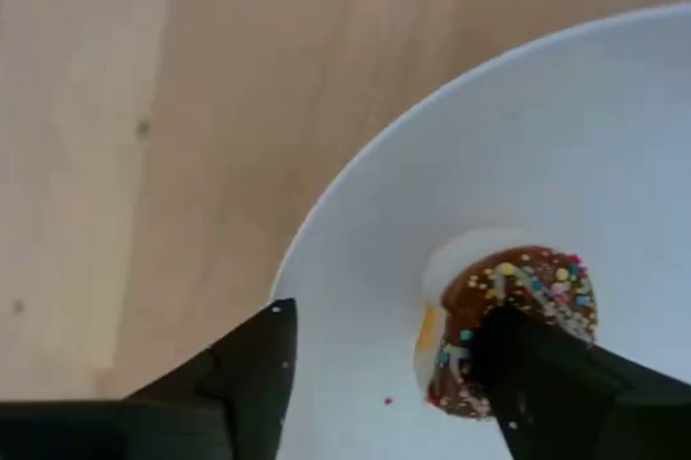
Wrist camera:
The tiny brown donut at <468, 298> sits 10 cm from the camera.
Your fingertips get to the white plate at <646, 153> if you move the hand 6 cm right, 4 cm up and 0 cm back.
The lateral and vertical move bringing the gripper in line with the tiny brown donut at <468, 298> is 2 cm right and 1 cm up.
